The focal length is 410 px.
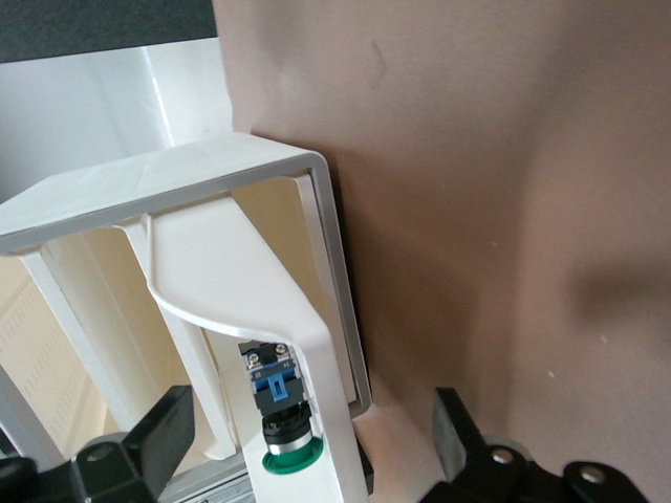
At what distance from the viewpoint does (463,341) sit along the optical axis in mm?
227

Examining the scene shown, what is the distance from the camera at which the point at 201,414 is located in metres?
0.402

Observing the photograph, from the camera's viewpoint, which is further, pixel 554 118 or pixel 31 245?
pixel 31 245

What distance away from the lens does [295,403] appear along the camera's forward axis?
0.243m

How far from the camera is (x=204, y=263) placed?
8.50 inches

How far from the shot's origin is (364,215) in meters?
0.310

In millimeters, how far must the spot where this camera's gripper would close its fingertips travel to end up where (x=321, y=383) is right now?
11

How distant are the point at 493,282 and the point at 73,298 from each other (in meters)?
0.293

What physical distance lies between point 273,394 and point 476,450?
0.151 m

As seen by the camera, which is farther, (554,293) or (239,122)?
(239,122)

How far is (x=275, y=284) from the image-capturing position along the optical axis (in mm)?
191

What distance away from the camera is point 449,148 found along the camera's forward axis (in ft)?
0.625

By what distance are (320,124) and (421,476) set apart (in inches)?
12.52

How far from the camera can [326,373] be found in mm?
165

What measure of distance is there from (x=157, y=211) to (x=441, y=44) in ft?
0.720

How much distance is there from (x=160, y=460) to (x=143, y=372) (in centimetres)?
34.9

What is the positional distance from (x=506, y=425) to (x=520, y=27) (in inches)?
7.22

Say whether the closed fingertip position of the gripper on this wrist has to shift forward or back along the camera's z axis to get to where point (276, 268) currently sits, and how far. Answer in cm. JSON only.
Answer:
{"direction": "forward", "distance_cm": 4.0}

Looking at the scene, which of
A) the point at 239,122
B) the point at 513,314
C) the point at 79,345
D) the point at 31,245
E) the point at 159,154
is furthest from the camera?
the point at 239,122

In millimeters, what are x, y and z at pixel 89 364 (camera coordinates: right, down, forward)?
(-192, 83, 310)

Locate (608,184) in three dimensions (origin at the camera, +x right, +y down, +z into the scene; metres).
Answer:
(0.082, -0.022, 0.123)

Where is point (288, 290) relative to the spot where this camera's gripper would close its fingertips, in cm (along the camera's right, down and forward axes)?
(-1.2, -4.6, 2.1)

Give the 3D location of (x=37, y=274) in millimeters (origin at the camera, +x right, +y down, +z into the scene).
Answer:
(-204, 12, 272)

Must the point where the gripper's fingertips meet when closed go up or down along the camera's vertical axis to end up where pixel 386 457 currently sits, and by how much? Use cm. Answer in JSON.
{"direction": "down", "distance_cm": 16.0}

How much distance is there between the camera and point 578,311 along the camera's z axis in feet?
0.482

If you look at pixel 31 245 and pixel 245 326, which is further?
pixel 31 245

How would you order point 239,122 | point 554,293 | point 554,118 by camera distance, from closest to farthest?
point 554,118
point 554,293
point 239,122
